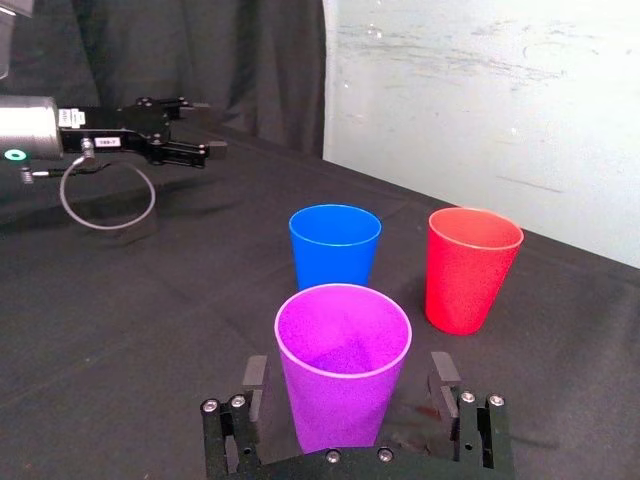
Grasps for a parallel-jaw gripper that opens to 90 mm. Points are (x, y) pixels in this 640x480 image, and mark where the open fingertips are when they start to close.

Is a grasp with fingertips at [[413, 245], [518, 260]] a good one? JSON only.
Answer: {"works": true}

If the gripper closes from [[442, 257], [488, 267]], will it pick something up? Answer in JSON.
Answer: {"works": false, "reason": "too_narrow"}

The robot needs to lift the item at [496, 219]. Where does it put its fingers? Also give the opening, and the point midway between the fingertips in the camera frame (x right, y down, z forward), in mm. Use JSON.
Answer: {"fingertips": [[408, 248], [528, 276]], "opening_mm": 85, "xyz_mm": [104, 11, 288]}

